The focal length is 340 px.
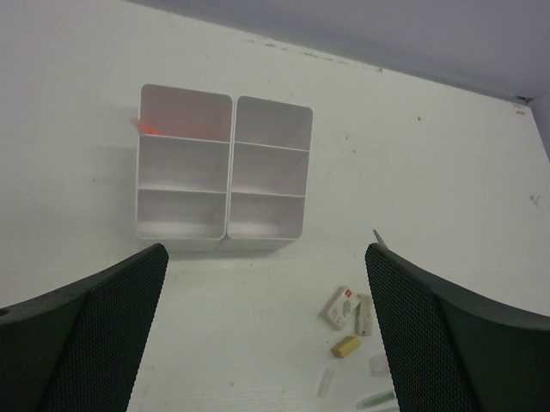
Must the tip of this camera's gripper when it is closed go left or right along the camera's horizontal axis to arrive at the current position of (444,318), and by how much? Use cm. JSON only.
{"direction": "right", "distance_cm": 4.7}

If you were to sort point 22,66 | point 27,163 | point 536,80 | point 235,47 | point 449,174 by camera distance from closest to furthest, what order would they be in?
1. point 27,163
2. point 22,66
3. point 235,47
4. point 449,174
5. point 536,80

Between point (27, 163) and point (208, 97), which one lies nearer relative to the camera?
point (208, 97)

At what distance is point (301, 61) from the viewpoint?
1.986 feet

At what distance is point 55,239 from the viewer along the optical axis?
378 millimetres

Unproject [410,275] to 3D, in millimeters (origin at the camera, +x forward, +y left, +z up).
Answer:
(103, -40, -21)

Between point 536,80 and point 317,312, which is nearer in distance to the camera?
point 317,312

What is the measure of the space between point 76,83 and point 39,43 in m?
0.075

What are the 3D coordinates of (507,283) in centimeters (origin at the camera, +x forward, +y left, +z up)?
(59.5, -40.8, -13.5)

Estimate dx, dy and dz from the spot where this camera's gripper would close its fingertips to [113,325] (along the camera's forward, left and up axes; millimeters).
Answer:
(-48, 42, -11)

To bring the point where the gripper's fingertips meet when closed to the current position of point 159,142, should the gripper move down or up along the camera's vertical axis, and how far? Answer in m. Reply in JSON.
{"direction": "up", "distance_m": 0.093}

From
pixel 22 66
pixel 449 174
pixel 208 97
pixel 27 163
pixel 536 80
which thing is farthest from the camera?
pixel 536 80

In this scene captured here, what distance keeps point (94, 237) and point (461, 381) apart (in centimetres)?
41.2

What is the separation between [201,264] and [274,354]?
0.145 meters

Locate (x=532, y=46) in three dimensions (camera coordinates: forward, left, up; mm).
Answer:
(686, -521, 335)

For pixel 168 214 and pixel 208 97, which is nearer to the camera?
pixel 208 97

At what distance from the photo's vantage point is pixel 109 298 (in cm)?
9.7

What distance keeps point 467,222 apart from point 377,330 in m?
0.286

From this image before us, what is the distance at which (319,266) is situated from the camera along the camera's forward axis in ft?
1.574

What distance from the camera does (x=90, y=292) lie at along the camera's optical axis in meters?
0.090

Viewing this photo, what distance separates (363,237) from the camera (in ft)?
1.714

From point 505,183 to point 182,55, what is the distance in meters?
0.672

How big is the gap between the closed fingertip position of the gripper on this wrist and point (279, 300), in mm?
311

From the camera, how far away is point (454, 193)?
0.626 metres

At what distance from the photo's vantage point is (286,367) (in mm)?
417

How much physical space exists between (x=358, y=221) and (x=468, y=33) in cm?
45.2

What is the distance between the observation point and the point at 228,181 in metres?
0.367
